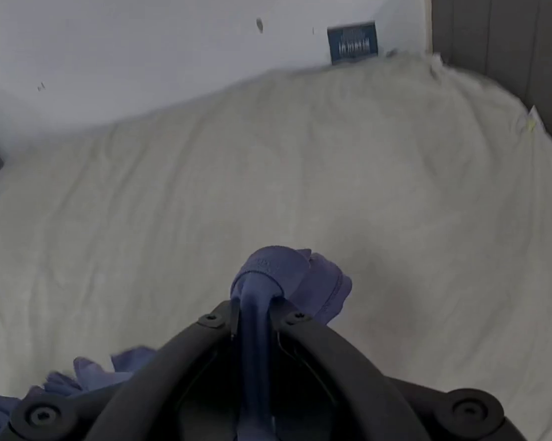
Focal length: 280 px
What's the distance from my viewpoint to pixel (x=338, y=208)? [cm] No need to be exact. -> 41 centimeters.
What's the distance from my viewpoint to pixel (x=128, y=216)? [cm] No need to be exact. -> 51 centimeters.
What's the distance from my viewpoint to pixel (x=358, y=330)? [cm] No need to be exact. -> 30 centimeters.
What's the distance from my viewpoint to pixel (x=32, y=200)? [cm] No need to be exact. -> 65 centimeters.
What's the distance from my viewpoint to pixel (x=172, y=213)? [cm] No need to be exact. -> 49 centimeters.
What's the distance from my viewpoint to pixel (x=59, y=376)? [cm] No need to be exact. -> 29 centimeters.
